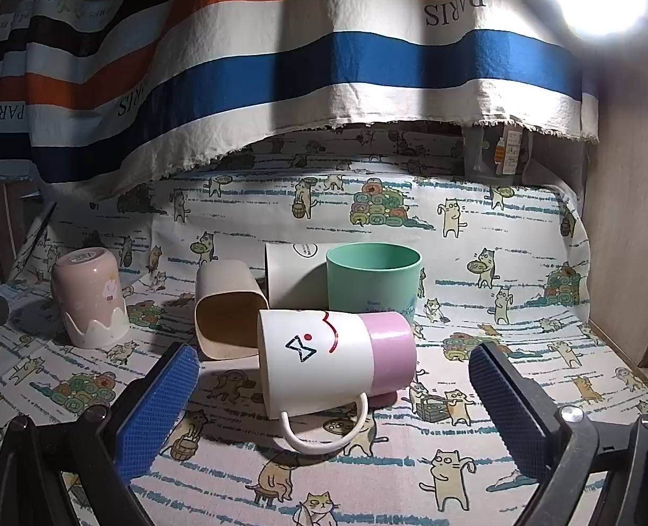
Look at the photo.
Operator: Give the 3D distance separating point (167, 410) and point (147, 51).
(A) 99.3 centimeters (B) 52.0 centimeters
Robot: B
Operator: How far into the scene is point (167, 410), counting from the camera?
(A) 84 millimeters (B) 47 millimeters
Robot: A
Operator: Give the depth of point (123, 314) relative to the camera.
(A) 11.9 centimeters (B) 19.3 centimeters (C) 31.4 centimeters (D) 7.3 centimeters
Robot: C
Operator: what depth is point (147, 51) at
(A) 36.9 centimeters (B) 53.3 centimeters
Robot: A
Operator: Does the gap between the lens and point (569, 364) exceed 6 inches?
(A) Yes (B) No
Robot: A
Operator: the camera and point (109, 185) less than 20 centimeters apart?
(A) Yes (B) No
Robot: B
